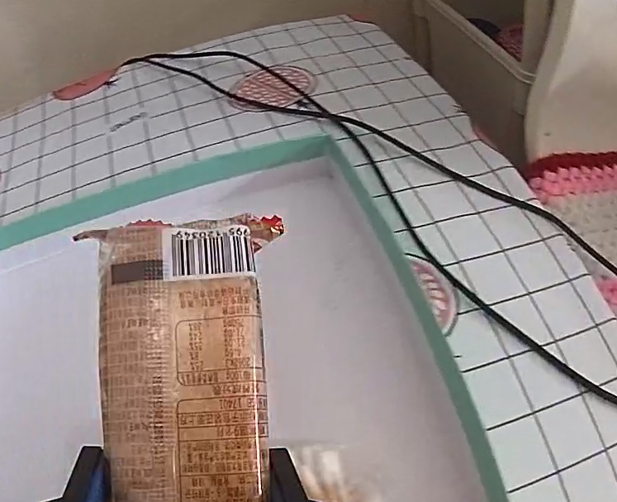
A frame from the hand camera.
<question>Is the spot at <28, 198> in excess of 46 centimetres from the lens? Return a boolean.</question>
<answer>False</answer>
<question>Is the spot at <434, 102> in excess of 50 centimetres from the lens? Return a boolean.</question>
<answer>False</answer>
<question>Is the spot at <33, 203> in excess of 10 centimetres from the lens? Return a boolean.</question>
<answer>True</answer>
